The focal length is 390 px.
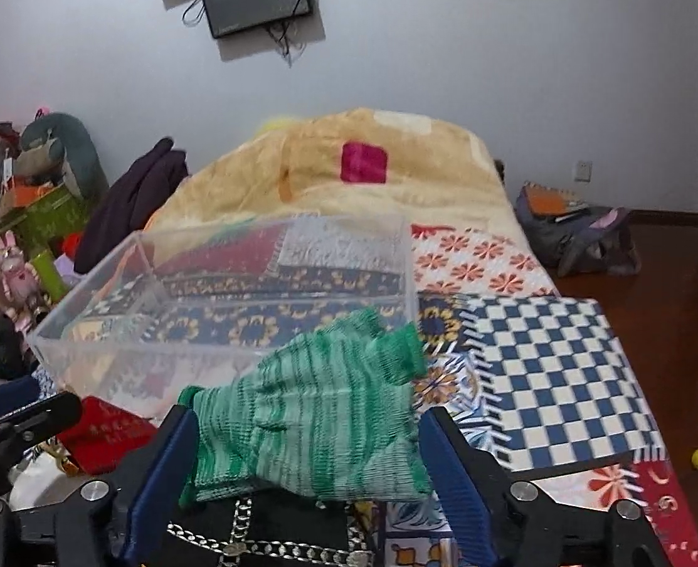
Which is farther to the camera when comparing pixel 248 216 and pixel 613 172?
pixel 613 172

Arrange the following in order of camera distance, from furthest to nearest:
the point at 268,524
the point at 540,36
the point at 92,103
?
1. the point at 92,103
2. the point at 540,36
3. the point at 268,524

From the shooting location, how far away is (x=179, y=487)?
83 mm

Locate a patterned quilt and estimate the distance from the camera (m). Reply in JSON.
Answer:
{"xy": [536, 359], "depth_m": 0.257}

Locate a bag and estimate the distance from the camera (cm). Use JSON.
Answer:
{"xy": [574, 221], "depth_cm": 116.5}

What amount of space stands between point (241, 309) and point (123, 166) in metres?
1.67

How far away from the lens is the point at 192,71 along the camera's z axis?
1.32m

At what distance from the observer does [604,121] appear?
129.2 cm

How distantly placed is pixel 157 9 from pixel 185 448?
1744mm

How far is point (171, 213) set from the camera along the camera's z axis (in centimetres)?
75.2

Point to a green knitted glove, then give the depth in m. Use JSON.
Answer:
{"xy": [310, 417], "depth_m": 0.133}

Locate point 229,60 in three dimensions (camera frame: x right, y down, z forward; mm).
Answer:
(-443, -897, 1304)

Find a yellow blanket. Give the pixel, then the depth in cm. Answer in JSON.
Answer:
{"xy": [350, 164], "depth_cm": 69.0}

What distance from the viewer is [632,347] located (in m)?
0.94

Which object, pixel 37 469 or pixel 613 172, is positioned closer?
pixel 37 469

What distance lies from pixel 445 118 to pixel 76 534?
1583mm

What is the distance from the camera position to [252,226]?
316 millimetres

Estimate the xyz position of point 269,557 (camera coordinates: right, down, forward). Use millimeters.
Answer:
(-26, 97, 111)

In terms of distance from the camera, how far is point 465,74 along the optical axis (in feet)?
4.23

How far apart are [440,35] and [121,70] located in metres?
1.32

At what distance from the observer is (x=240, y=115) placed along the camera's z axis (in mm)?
1441
